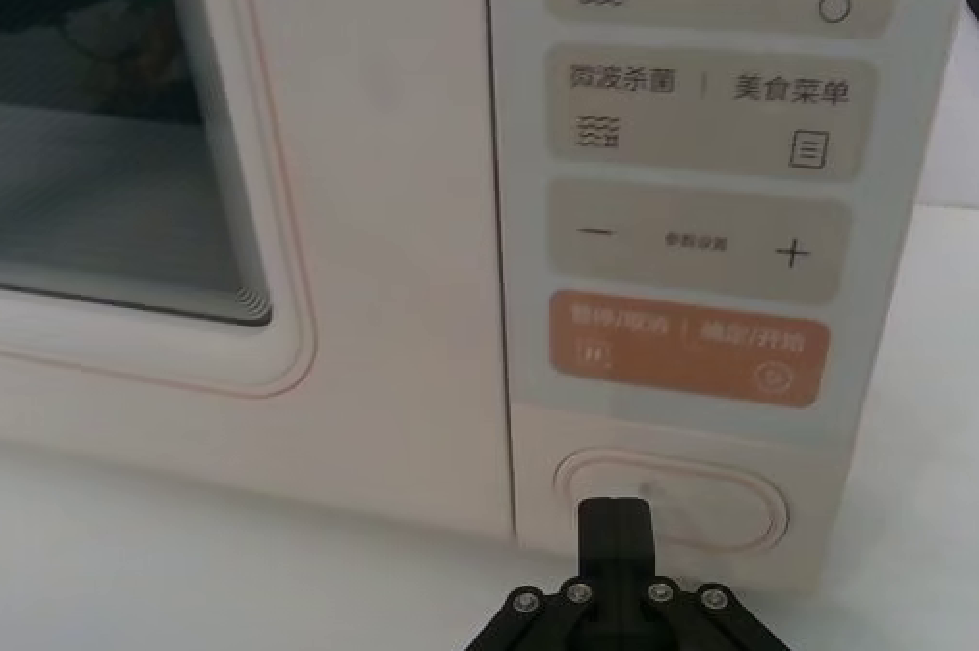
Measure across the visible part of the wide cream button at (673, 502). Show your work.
Real size ≈ 5.7 cm
Edges: (553, 482), (787, 521)
Apparent size = sqrt((787 - 553)^2 + (521 - 482)^2) = 237 px
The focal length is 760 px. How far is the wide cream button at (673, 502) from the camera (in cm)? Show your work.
Distance = focal length * real size / apparent size = 760 * 5.7 / 237 = 18.3 cm
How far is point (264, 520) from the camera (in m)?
0.23
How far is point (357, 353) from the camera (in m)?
0.19
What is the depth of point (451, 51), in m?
0.14
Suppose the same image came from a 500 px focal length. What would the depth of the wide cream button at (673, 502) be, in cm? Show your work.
Distance = focal length * real size / apparent size = 500 * 5.7 / 237 = 12.0 cm
